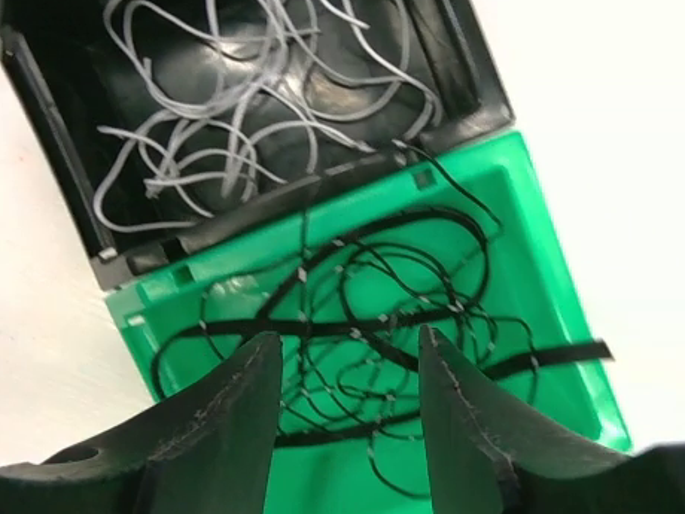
- How far into the scene is the spot at pixel (513, 508), counting from the camera?
A) 0.5 inches B) 1.0 inches C) 1.9 inches
- C) 1.9 inches
- the spot at pixel (319, 142) or the spot at pixel (551, 243) nearer to camera
A) the spot at pixel (551, 243) B) the spot at pixel (319, 142)
- A) the spot at pixel (551, 243)
- What is the distance between the camera and the spot at pixel (632, 55)?
A) 10.1 inches B) 21.8 inches
- A) 10.1 inches
- Given the spot at pixel (557, 2) and the spot at pixel (590, 465), return the one farther from the camera.
A) the spot at pixel (590, 465) B) the spot at pixel (557, 2)
- B) the spot at pixel (557, 2)
